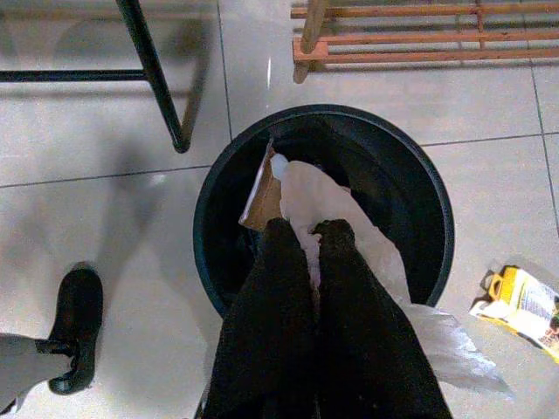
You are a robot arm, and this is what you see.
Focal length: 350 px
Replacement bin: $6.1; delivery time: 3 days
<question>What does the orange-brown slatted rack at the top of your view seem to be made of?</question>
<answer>It looks like wood.</answer>
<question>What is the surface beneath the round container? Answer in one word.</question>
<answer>Floor</answer>
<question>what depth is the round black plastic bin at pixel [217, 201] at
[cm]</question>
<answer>36.4</answer>
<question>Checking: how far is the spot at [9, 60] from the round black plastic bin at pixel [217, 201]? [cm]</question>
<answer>48.8</answer>
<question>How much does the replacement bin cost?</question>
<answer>The replacement bin costs $6.1.</answer>
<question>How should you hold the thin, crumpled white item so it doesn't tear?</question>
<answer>Pinch it gently, without tugging.</answer>
